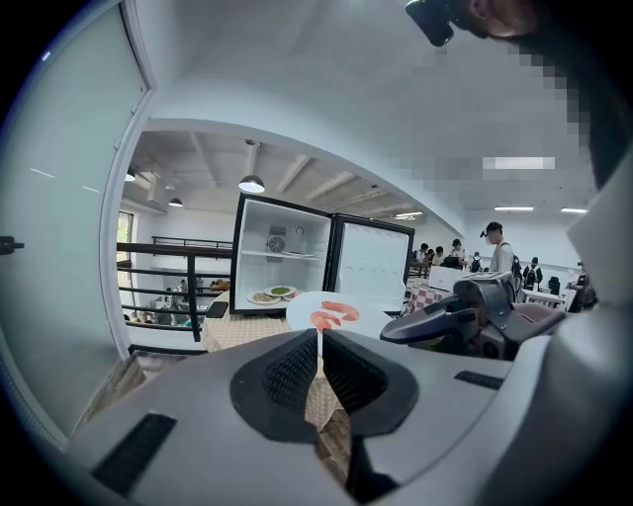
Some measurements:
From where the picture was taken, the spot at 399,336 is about 14 centimeters away.
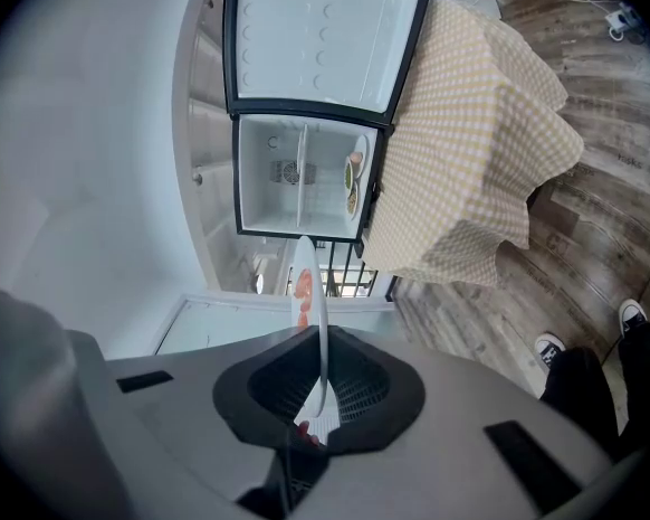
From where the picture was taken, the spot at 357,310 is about 181 centimeters away.
